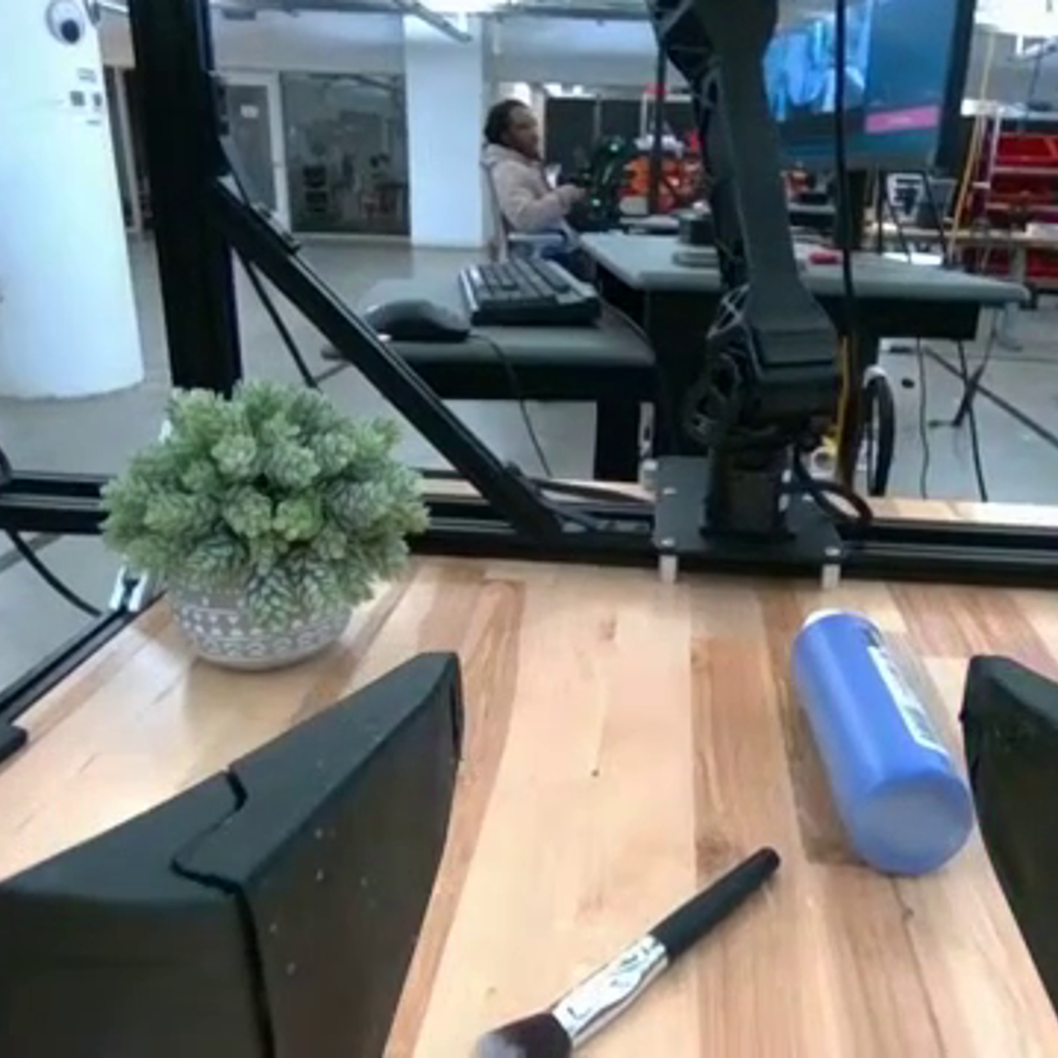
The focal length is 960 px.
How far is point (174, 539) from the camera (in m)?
0.440
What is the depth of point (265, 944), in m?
0.061
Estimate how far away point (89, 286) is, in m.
3.558
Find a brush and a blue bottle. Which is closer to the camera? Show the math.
Brush: pixel (636, 962), depth ≈ 31.5 cm
Blue bottle: pixel (883, 745), depth ≈ 37.3 cm
Comparison: 31.5 < 37.3
Answer: brush
